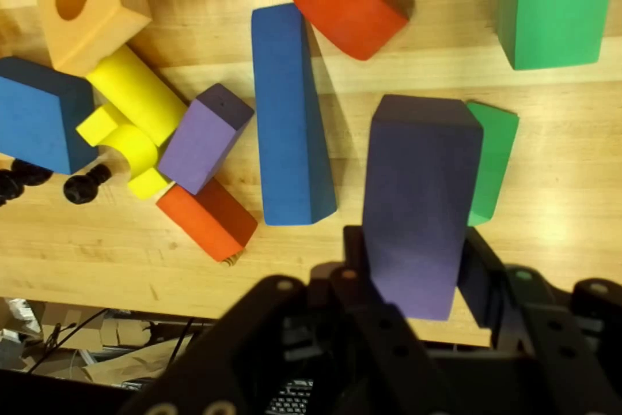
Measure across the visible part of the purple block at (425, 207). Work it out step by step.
Physical size ~ 3.6 cm
Edge pixels: (363, 202), (468, 212)
Apparent size = sqrt((468 - 363)**2 + (212 - 202)**2) = 105 px
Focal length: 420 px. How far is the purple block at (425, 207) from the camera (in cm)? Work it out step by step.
Distance from the camera = focal length * physical size / apparent size = 420 * 3.6 / 105 = 14.4 cm
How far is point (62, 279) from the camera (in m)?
0.51
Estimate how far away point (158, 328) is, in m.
2.13
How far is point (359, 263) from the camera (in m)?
0.13
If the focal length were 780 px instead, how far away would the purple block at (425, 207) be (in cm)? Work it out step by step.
Distance from the camera = focal length * physical size / apparent size = 780 * 3.6 / 105 = 26.7 cm
